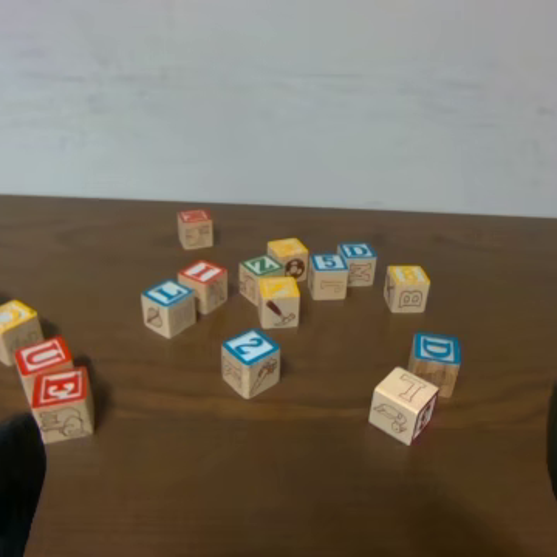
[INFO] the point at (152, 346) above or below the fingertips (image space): above
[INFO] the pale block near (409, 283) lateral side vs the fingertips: right
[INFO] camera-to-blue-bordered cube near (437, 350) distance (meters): 0.343
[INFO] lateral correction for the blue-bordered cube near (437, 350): right
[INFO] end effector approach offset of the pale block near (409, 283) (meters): 0.310
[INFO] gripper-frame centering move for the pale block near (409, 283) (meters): 0.096 right; 0.109 down
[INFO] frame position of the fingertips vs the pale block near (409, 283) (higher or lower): lower
